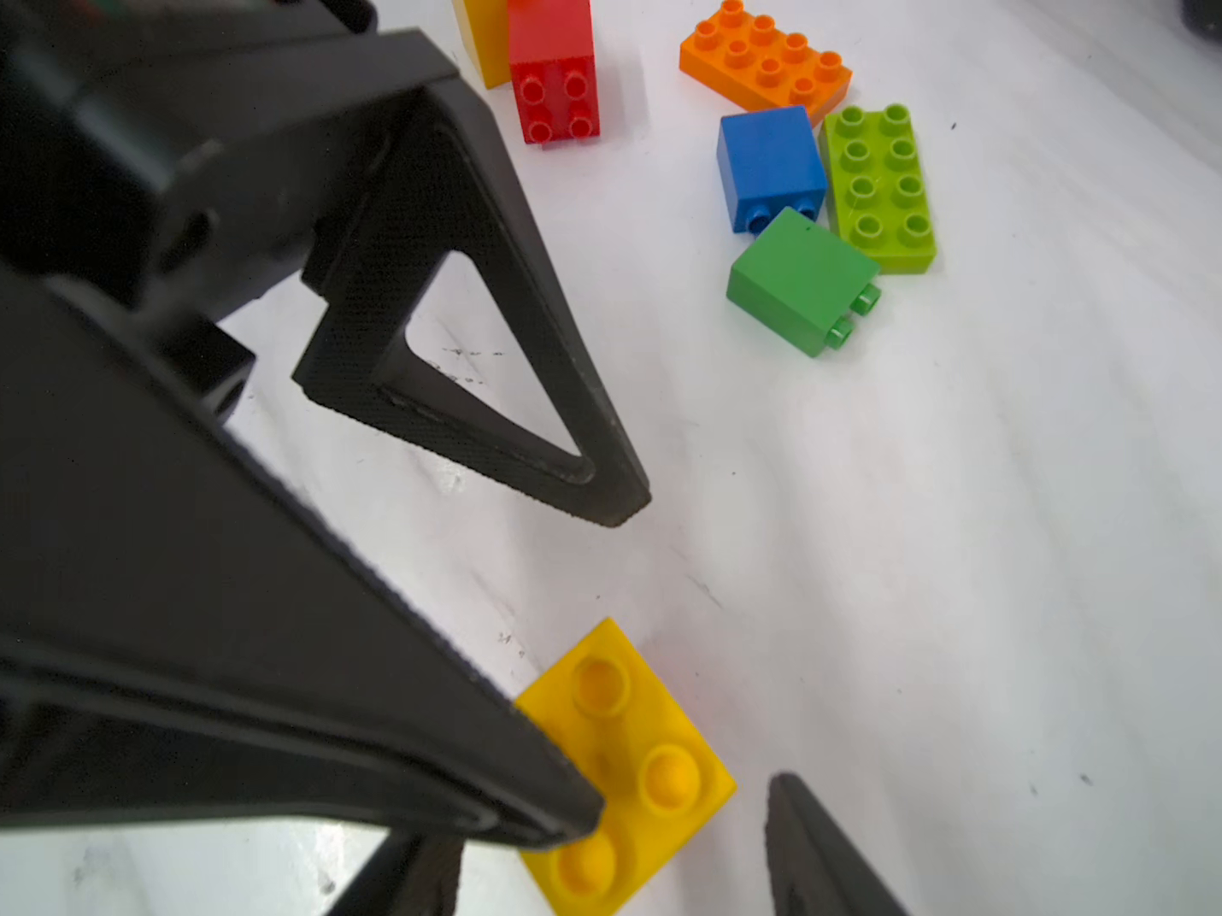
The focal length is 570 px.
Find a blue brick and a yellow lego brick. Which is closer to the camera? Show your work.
Blue brick: pixel (772, 168), depth ≈ 20.3 cm
Yellow lego brick: pixel (607, 710), depth ≈ 8.7 cm
Depths: 8.7 < 20.3
Closer: yellow lego brick
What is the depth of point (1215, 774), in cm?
14.9
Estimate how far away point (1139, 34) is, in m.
0.234
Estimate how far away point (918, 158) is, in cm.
22.1
